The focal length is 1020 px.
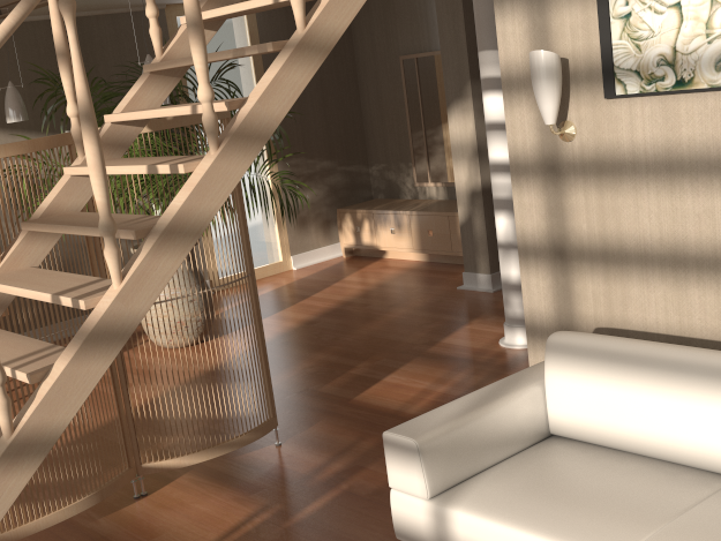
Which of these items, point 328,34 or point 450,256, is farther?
point 450,256

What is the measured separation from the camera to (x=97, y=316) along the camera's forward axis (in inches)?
118

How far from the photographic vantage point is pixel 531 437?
11.8ft

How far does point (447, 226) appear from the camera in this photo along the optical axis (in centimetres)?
839

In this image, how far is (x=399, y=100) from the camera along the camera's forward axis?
30.4ft

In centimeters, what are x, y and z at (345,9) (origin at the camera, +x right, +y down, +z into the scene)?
(-5, -89, 352)

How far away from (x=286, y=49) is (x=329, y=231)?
6.08 m

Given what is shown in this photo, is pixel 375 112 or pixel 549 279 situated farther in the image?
pixel 375 112

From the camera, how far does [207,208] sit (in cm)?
320

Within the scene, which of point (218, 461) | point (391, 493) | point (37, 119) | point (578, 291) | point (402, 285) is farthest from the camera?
point (402, 285)

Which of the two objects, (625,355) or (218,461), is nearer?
(625,355)

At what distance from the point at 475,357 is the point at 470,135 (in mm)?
1978

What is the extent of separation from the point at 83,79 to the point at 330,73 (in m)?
6.60

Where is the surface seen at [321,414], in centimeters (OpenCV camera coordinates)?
(-20, 75, 531)

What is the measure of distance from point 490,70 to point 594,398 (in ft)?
9.00

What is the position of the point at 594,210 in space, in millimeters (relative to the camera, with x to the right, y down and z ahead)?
(875, -224, 3901)

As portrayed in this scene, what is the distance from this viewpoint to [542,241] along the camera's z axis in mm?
4116

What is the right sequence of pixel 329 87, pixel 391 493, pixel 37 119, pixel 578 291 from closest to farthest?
1. pixel 391 493
2. pixel 578 291
3. pixel 37 119
4. pixel 329 87

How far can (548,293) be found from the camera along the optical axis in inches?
164

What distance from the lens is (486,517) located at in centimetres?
311

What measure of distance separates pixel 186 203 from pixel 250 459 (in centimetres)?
200

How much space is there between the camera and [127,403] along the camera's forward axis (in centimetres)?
444

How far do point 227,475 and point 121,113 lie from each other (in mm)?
1760
